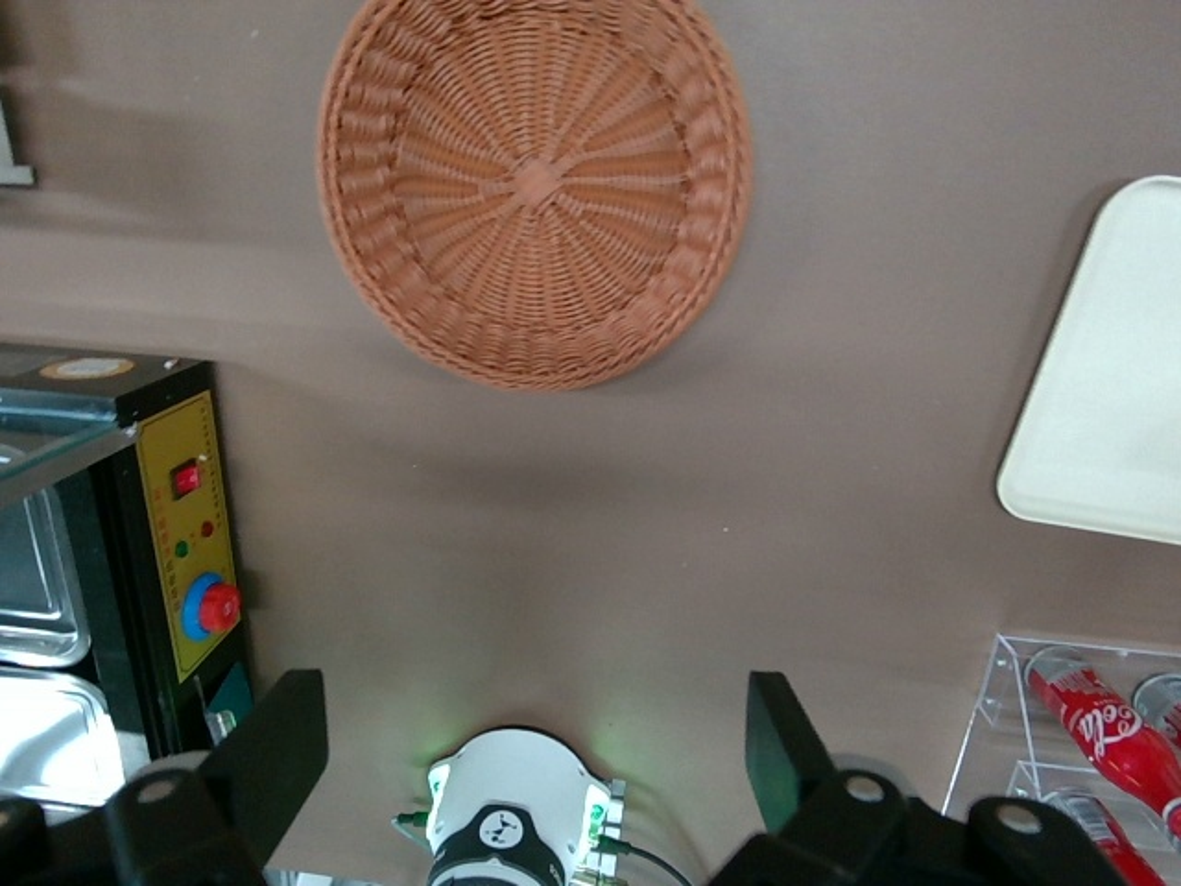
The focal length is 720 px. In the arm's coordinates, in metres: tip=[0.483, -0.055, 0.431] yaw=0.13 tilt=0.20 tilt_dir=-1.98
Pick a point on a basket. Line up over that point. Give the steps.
Basket: pixel (537, 185)
Spot straight below the gripper: (628, 352)
Offset right in the picture ≈ -0.070 m
Offset up in the picture ≈ 0.116 m
Picture right, in the arm's axes = (cos(yaw), sin(yaw)) = (cos(0.13), sin(0.13)) = (0.992, 0.130)
Picture up, in the arm's axes = (-sin(yaw), cos(yaw)) = (-0.130, 0.992)
Move = offset right × picture right + offset up × picture up = -0.070 × (0.992, 0.130) + 0.116 × (-0.130, 0.992) = (-0.085, 0.106) m
Target = tip + move = (0.483, -0.055) + (-0.085, 0.106) = (0.398, 0.051) m
Distance to move = √((-0.085)² + 0.106²) = 0.136 m
Lined up already (within 0.02 m)? 0.136 ≥ 0.02, so no
